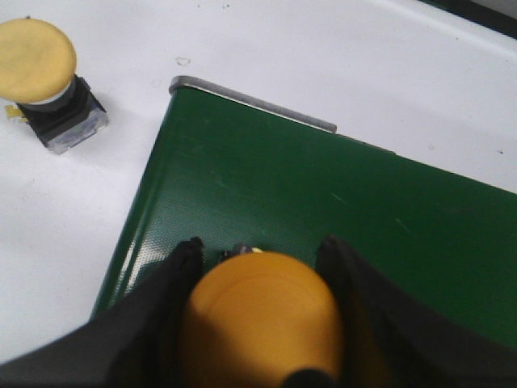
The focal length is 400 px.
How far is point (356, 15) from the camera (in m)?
0.30
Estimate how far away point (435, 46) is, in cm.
30.4
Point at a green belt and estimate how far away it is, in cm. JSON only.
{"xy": [323, 218], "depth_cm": 17.9}
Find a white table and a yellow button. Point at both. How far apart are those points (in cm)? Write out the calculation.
White table: pixel (96, 201), depth ≈ 22.9 cm
Yellow button: pixel (259, 323), depth ≈ 9.2 cm
Difference in the image plane ≈ 9.5 cm
Depth difference = 22.9 - 9.2 = 13.7 cm
Straight-line distance = √(difference in the image plane² + depth difference²) = √(9.5² + 13.7²) = 16.7 cm
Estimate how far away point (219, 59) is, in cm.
26.6
